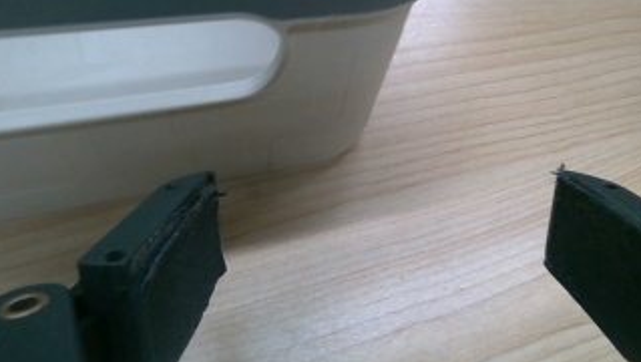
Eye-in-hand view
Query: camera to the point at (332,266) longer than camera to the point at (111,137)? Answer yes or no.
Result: Yes.
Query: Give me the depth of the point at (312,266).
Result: 0.148 m.
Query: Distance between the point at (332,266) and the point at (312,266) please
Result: 0.007 m.
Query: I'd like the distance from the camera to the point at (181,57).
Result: 0.200 m.
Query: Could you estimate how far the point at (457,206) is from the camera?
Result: 0.168 m.
